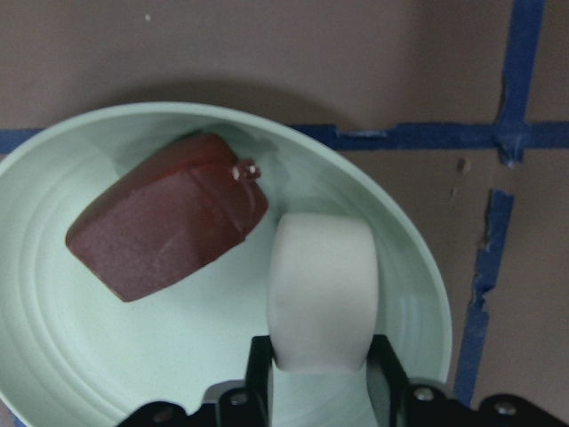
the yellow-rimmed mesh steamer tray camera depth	No yellow-rimmed mesh steamer tray visible.
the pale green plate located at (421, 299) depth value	15.6 centimetres.
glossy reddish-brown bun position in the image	(168, 228)
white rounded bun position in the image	(322, 276)
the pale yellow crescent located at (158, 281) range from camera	Not visible.
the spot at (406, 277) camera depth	15.6 centimetres.
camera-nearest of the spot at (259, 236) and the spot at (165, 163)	The spot at (165, 163).
